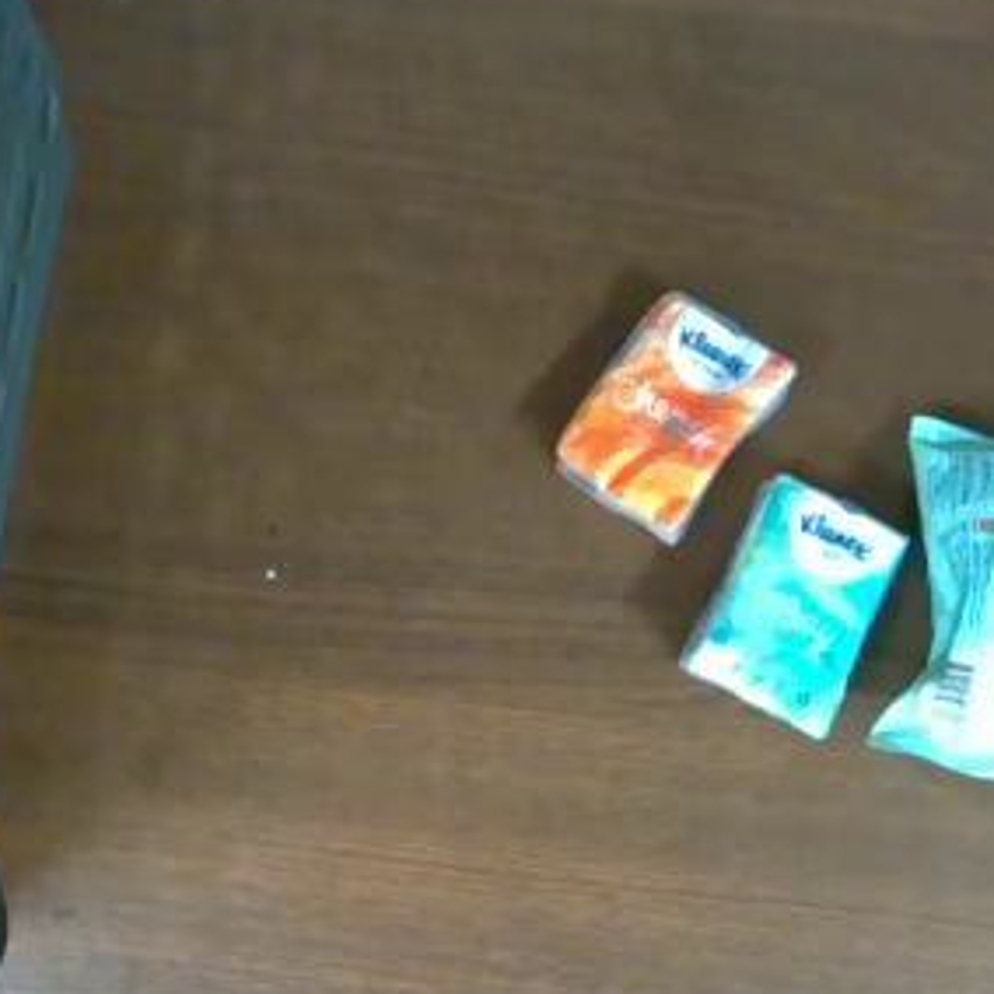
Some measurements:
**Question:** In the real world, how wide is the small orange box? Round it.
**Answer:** 5 centimeters

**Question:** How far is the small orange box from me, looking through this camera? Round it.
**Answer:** 40 centimeters

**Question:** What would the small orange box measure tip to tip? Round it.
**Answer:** 8 centimeters

